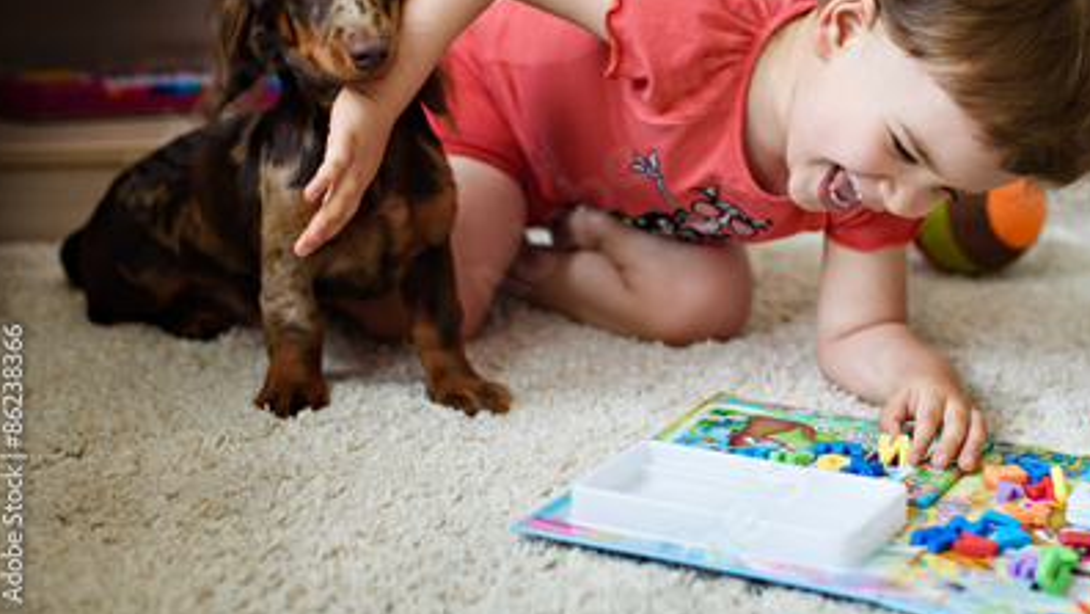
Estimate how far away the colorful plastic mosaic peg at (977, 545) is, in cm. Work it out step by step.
Edge pixels: (951, 543), (998, 552)
True size: about 2.4 cm
Size in pixels = sqrt((998 - 951)^2 + (552 - 543)^2) = 48 px
Focal length: about 1350 px
Distance = focal length * true size / size in pixels = 1350 * 2.4 / 48 = 67.5 cm
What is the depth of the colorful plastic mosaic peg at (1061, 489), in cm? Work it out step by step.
Edge pixels: (1057, 465), (1064, 507)
True size: about 2.4 cm
Size in pixels = sqrt((1064 - 1057)^2 + (507 - 465)^2) = 43 px
Distance = focal length * true size / size in pixels = 1350 * 2.4 / 43 = 75.3 cm
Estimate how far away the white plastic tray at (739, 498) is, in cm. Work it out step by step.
Edge pixels: (579, 479), (899, 532)
True size: about 17.5 cm
Size in pixels = sqrt((899 - 579)^2 + (532 - 479)^2) = 324 px
Distance = focal length * true size / size in pixels = 1350 * 17.5 / 324 = 72.9 cm
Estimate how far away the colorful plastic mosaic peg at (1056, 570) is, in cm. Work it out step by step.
Edge pixels: (1064, 545), (1047, 593)
True size: about 2.5 cm
Size in pixels = sqrt((1064 - 1047)^2 + (593 - 545)^2) = 51 px
Distance = focal length * true size / size in pixels = 1350 * 2.5 / 51 = 66.2 cm
